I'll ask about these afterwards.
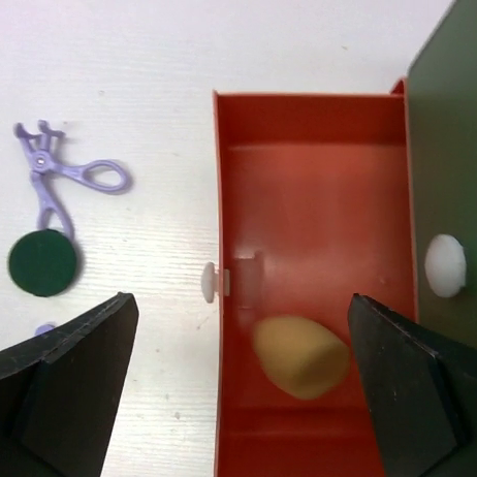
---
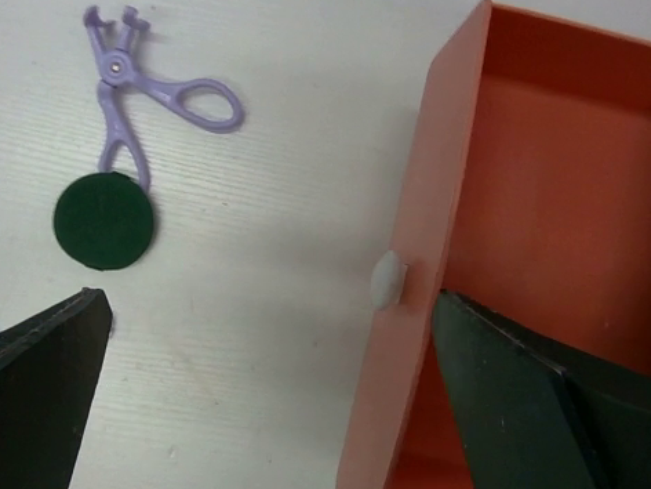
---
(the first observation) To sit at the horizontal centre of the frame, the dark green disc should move right.
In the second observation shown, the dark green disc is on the left.
